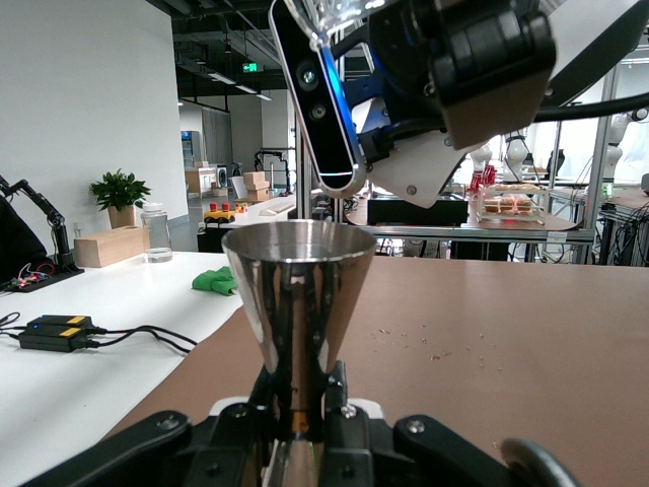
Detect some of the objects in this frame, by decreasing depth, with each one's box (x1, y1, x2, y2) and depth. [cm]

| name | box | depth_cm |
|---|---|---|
| clear glass jar | [141, 203, 172, 263] | 131.5 |
| cardboard box | [74, 226, 150, 268] | 124.6 |
| green cloth | [192, 267, 236, 295] | 103.7 |
| black power adapter | [18, 316, 99, 352] | 72.2 |

